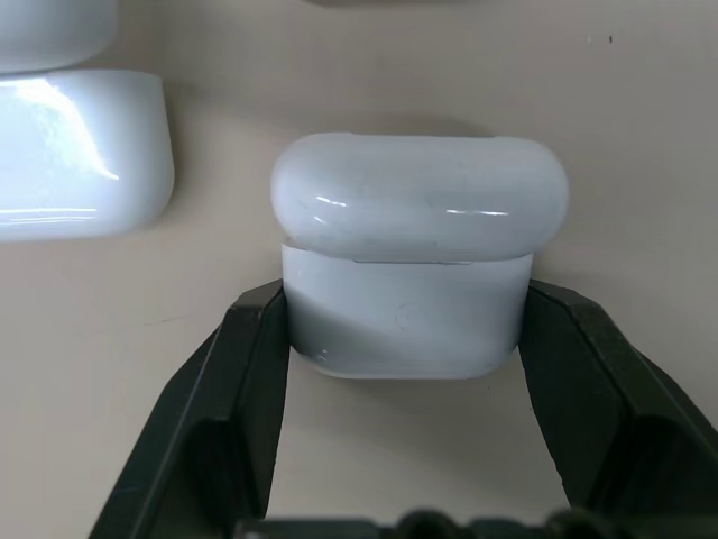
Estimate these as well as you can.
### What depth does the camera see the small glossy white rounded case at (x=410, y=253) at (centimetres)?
The distance from the camera to the small glossy white rounded case at (x=410, y=253) is 7.6 centimetres.

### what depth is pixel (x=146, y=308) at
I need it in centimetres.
The range from the camera to pixel (x=146, y=308) is 9.6 centimetres.

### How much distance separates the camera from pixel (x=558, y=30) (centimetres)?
Along the camera's viewing axis, pixel (x=558, y=30) is 8.5 centimetres out.

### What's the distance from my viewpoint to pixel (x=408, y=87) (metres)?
Looking through the camera, pixel (x=408, y=87) is about 0.084 metres away.

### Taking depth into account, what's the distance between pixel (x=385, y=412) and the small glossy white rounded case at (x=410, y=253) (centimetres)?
The actual distance between pixel (x=385, y=412) and the small glossy white rounded case at (x=410, y=253) is close to 3.8 centimetres.

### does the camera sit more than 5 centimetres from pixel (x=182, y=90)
yes

